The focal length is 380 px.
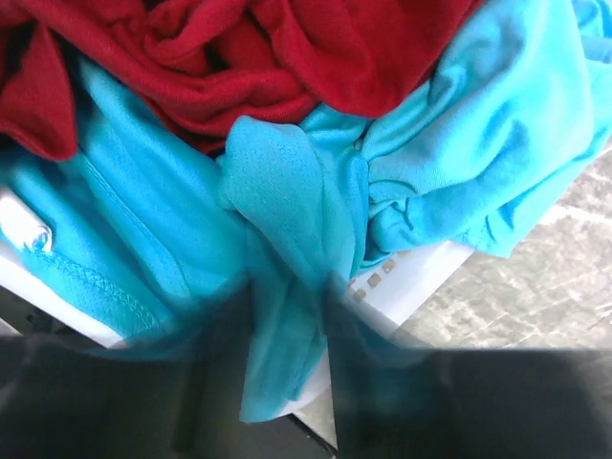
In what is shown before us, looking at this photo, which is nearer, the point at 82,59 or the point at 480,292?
the point at 82,59

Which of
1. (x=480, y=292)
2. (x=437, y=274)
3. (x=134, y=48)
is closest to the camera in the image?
(x=134, y=48)

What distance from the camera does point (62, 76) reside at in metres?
0.116

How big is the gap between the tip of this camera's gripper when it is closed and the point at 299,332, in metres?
0.023

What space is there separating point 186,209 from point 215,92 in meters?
0.041

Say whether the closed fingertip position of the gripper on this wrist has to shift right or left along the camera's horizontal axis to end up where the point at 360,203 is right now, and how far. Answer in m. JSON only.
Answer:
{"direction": "right", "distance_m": 0.030}

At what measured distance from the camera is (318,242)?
13.2 centimetres

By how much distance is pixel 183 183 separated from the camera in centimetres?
12.7

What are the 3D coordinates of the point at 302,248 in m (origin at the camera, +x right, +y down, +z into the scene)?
(-0.001, 0.005, 0.127)

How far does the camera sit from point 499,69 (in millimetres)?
132

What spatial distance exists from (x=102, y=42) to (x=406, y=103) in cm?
11.6

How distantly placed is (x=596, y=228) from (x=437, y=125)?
231mm

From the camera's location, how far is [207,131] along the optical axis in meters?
0.134

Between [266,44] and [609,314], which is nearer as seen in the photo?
[266,44]

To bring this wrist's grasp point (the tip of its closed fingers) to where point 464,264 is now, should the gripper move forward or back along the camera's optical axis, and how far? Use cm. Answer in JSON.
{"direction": "forward", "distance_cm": 13.8}

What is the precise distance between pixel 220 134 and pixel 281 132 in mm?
28

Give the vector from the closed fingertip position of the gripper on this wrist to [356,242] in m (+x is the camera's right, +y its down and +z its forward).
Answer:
(0.028, -0.013, 0.010)

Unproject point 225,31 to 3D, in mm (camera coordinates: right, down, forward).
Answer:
(-27, -69, 127)

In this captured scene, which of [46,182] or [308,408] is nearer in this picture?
[46,182]

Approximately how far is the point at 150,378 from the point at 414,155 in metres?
0.131

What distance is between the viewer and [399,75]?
129 millimetres

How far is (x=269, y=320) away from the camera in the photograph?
0.469ft

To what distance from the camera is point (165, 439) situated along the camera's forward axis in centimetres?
6.4

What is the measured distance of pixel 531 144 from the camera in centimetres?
13.5

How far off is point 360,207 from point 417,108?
5.0 centimetres

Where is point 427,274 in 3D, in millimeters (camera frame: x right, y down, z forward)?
(57, 20, 173)

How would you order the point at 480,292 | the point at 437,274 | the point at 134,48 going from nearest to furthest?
the point at 134,48 → the point at 437,274 → the point at 480,292
